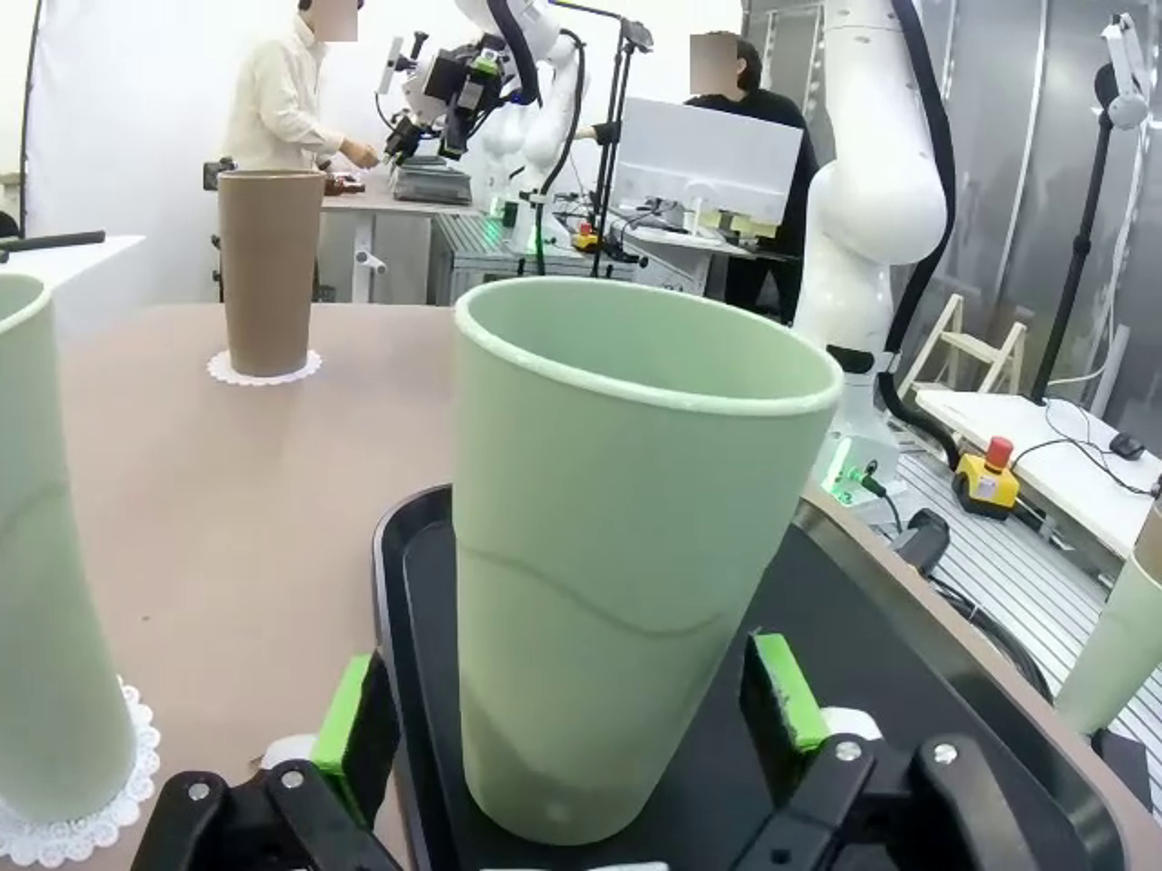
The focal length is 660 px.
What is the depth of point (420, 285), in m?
2.742
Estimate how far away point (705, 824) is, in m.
0.195
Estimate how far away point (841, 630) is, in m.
0.298
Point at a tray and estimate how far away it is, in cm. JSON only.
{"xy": [861, 661], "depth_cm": 27.9}
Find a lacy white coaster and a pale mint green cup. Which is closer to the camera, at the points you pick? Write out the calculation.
Lacy white coaster: at (220, 367), depth: about 47.9 cm
Pale mint green cup: at (643, 425), depth: about 10.6 cm
Compare the depths: 10.6 < 47.9
Answer: pale mint green cup
